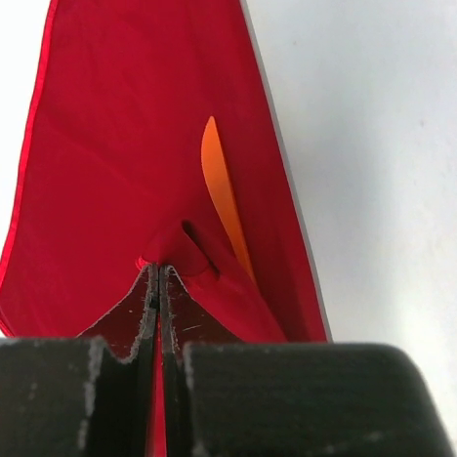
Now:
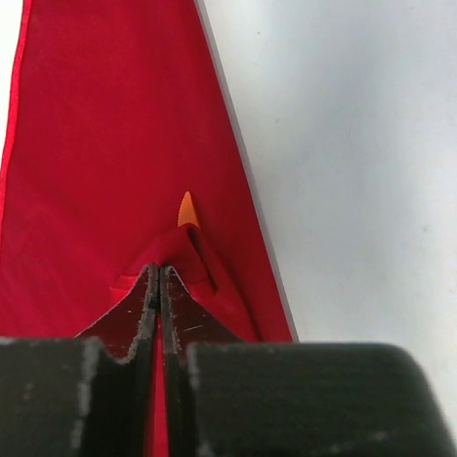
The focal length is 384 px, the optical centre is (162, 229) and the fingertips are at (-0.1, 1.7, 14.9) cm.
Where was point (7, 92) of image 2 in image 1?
[38, 40]
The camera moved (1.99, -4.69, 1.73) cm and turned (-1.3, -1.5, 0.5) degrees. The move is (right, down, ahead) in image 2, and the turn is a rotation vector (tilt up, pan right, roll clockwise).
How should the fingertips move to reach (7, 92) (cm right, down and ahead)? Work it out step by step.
Same point in image 1: (38, 40)
Lens distortion: small
Corrected for the turn = (38, 40) rotated by (1.3, 1.5, -0.5) degrees = (46, 32)
Parallax in y = 32 - 92 = -60 px
Pixels from centre = 32 - 229 = -197 px
Depth = (focal length * move down - pixels from centre * move ahead) / parallax = (384 * (-4.69) - (-197) * 1.73) / (-60) = (-1800.96 - (-340.81)) / (-60) = -1460.15 / (-60) = 24.3 cm
Right of the camera: about -10.0 cm
Down from the camera: about -8.8 cm
From the fingertips = (right, down, depth) - fingertips = (-10.0, -8.8, 24.3) - (-0.1, 1.7, 14.9) = (-9.9, -10.5, 9.4) cm
Between the fingers? no
